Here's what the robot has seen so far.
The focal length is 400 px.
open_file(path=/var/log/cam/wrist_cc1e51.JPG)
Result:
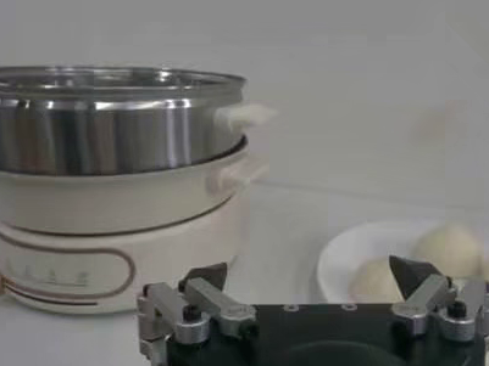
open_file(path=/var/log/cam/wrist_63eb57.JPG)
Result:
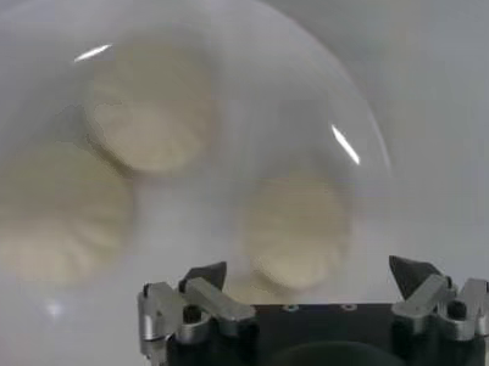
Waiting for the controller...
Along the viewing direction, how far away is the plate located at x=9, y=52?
The depth is 23.8cm.

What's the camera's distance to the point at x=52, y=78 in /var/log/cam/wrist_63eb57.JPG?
Maybe 24.9cm.

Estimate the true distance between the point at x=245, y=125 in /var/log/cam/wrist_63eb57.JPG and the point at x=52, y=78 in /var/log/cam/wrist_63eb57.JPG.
roughly 12.0cm

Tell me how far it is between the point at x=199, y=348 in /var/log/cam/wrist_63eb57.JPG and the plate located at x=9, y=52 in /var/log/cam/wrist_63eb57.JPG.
Somewhere around 19.7cm.

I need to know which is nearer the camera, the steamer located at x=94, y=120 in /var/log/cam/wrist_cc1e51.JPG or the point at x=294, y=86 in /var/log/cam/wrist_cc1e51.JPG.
The closer one is the steamer located at x=94, y=120 in /var/log/cam/wrist_cc1e51.JPG.

